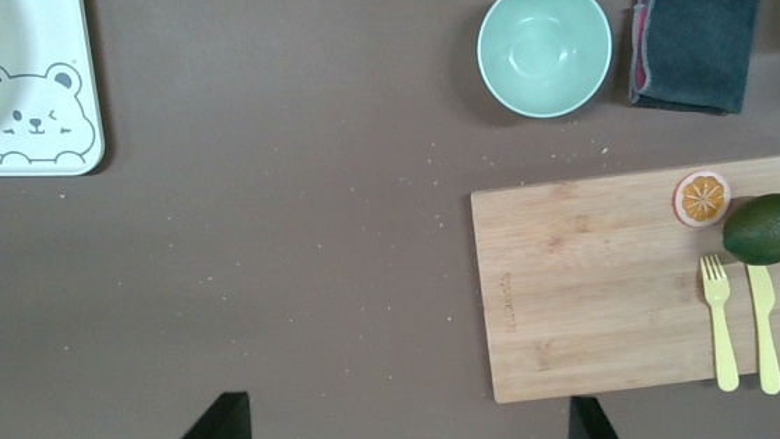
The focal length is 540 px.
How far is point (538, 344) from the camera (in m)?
0.584
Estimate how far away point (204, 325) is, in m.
0.597
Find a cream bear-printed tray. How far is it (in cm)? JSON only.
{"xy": [51, 126], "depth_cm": 55.0}
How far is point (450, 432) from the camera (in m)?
0.622
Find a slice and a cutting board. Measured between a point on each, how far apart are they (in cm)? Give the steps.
Slice: at (703, 192), depth ≈ 54.6 cm
Cutting board: at (589, 262), depth ≈ 56.5 cm
Gap in the image plane ≈ 13.3 cm
Depth gap = 56.5 - 54.6 = 1.9 cm
Straight-line distance = √(gap in the image plane² + depth gap²) = √(13.3² + 1.9²) = 13.4 cm
